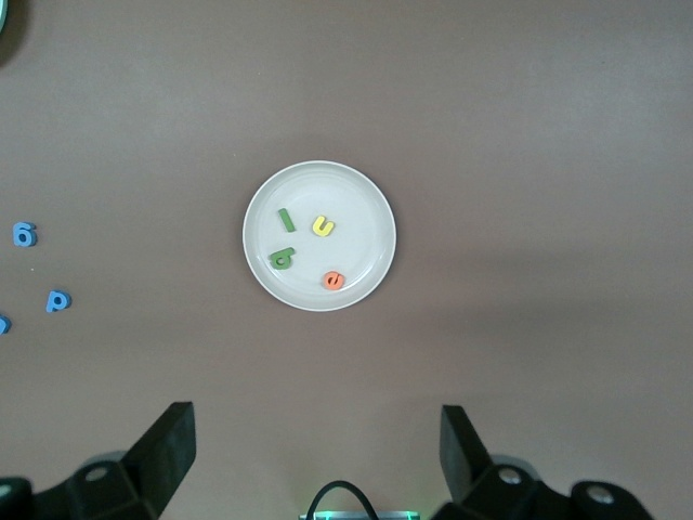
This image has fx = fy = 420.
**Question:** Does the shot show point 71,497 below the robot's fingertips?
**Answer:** Yes.

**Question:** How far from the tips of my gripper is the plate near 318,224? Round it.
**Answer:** Close to 16 inches.

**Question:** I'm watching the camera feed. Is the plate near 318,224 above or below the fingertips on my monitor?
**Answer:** In the image, the plate near 318,224 is above the fingertips.

